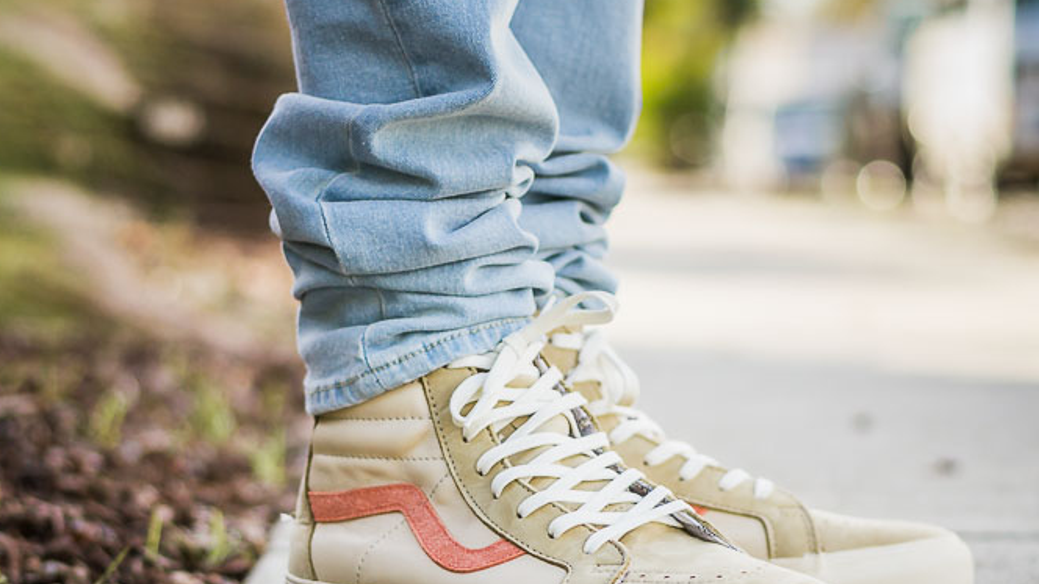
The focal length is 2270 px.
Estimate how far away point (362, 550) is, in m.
1.19
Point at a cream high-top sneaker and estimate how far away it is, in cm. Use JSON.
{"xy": [526, 544], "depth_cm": 116.0}
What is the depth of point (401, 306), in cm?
118.5
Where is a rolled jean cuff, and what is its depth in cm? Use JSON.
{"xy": [409, 365], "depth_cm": 118.3}
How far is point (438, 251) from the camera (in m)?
1.16
